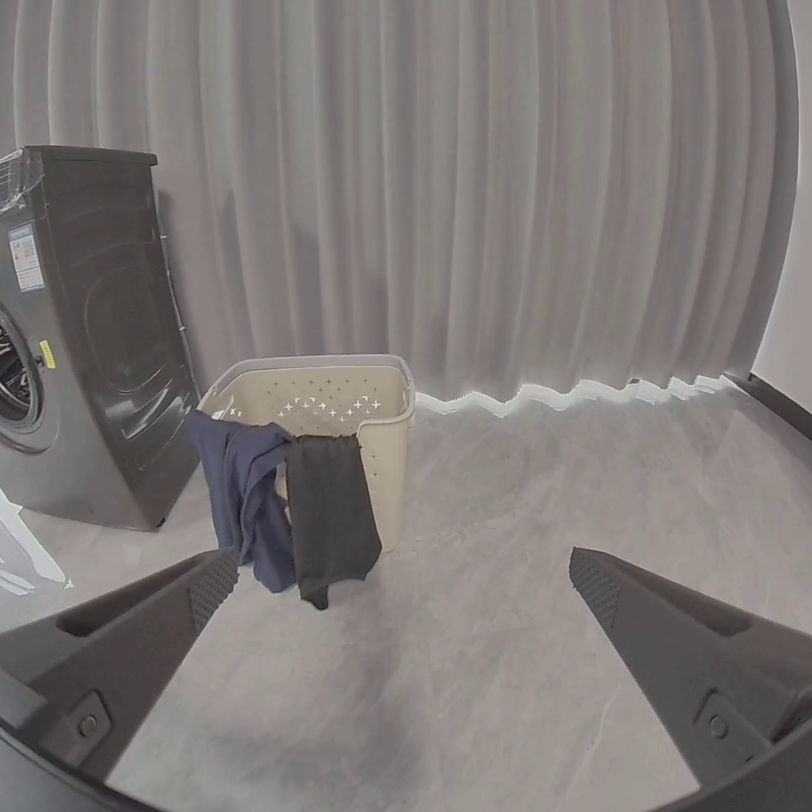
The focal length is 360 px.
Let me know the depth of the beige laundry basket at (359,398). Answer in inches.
I'd estimate 31.0 in.

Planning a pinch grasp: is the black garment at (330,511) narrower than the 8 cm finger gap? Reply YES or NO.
NO.

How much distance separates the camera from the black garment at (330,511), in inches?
It's about 21.6 in away.

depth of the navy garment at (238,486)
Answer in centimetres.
Estimated at 52.6 cm.

